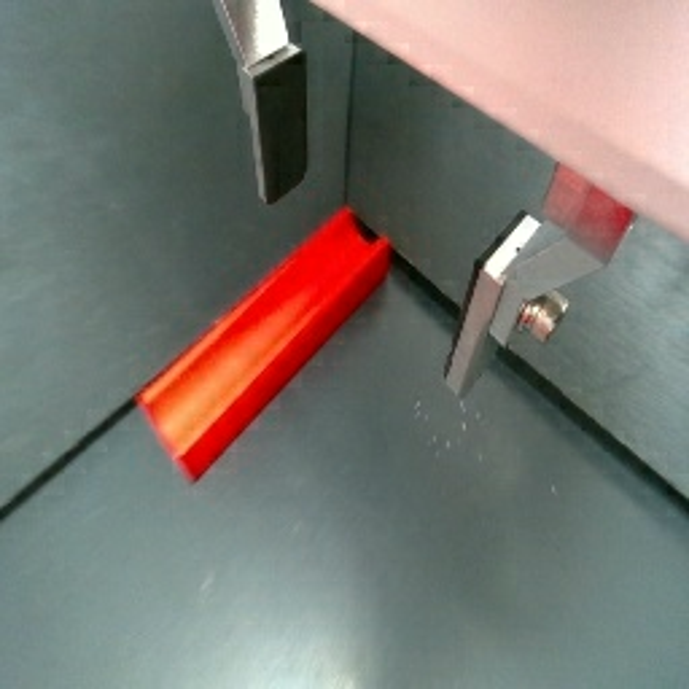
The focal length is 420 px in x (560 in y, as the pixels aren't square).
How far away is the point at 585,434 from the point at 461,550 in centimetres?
8.4

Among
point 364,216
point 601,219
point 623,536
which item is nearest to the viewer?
point 601,219

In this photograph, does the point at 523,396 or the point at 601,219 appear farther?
the point at 523,396

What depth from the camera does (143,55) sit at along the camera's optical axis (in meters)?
0.223

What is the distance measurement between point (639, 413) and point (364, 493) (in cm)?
13.4

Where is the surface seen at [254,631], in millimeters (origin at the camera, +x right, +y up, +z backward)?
(-35, -92, -181)

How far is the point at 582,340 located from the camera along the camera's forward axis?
0.696ft

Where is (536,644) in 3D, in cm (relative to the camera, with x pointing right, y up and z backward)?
(8.4, -9.3, -17.4)

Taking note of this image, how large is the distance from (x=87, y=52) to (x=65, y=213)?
6.2 centimetres

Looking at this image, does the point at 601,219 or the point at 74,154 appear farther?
the point at 74,154

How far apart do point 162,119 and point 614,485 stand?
0.275m

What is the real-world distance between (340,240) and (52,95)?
0.162 m

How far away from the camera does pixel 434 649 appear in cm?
17.5

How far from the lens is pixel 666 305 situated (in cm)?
19.5

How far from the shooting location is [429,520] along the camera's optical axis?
0.657 ft

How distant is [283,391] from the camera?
23.6 centimetres

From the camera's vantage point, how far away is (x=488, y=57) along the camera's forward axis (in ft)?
0.213

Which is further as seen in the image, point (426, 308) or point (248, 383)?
point (426, 308)

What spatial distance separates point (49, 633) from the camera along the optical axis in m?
0.183

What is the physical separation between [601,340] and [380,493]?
12.4 centimetres

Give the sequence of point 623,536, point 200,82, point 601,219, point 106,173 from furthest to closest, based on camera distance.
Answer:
point 200,82 → point 106,173 → point 623,536 → point 601,219

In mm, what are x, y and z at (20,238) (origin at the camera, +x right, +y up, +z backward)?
(-152, 40, -201)

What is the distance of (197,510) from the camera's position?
0.207 meters
